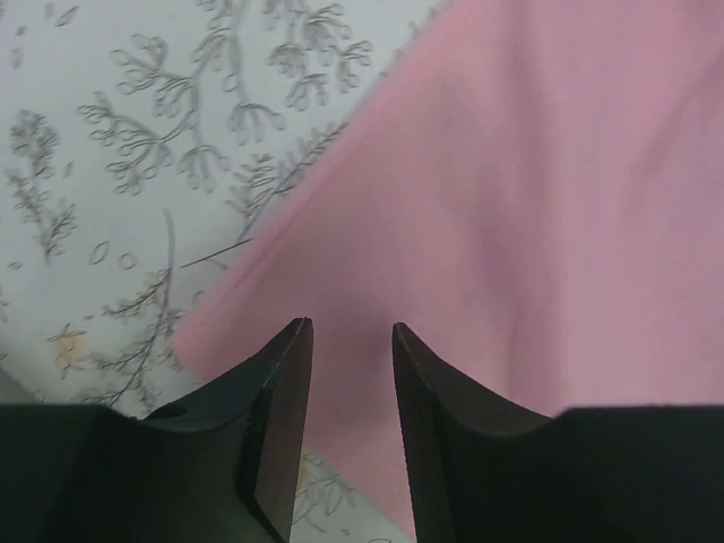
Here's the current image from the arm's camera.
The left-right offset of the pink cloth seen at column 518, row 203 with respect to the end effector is fifty-five millimetres to the right.
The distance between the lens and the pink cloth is one hundred forty-three millimetres.
